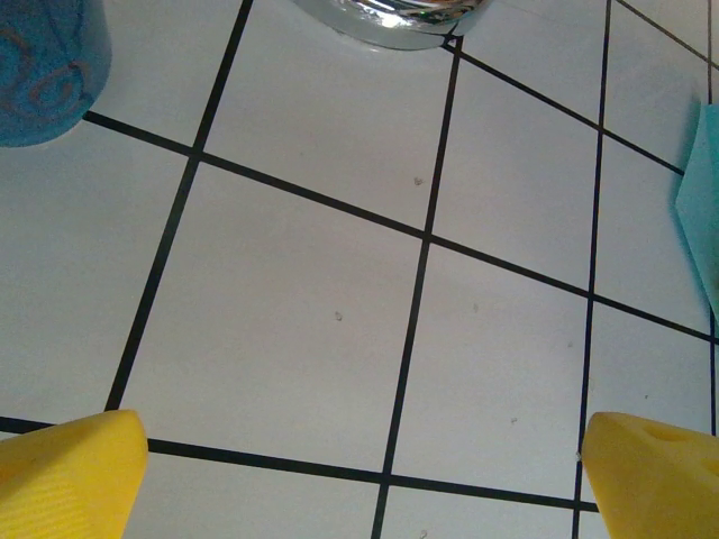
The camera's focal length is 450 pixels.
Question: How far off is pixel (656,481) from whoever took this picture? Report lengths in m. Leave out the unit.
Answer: 0.073

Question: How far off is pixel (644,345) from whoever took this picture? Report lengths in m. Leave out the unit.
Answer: 0.237

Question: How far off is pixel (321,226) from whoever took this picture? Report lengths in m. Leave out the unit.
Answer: 0.177

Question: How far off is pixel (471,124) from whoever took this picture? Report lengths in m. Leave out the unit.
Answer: 0.216

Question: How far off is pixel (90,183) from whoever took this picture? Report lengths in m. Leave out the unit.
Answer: 0.147

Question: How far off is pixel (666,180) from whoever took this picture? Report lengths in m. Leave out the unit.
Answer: 0.270

